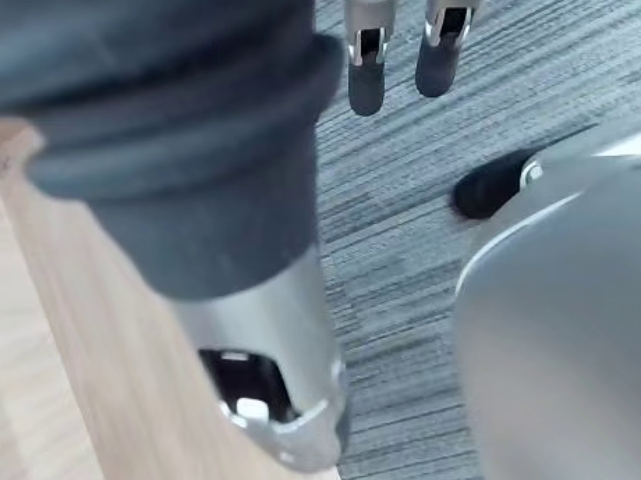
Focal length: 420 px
### What distance separates the surface at <431, 141> from the camera?
1. 31.1 cm
2. 98.1 cm
3. 17.5 cm
4. 55.2 cm
4. 55.2 cm

### The surface at <276, 216> or the surface at <545, 451>, farther from camera?
1. the surface at <545, 451>
2. the surface at <276, 216>
1. the surface at <545, 451>

### need distance the surface at <276, 216> to the surface at <498, 6>
1. 58.3 cm
2. 100.0 cm
3. 34.0 cm
1. 58.3 cm

### Estimate the camera's range to the surface at <506, 405>.
1. 15.5 cm
2. 6.9 cm
3. 23.3 cm
4. 10.3 cm
1. 15.5 cm

### Which one is more in the foreground, the surface at <375, 434> or the surface at <626, 366>?
1. the surface at <375, 434>
2. the surface at <626, 366>
2. the surface at <626, 366>

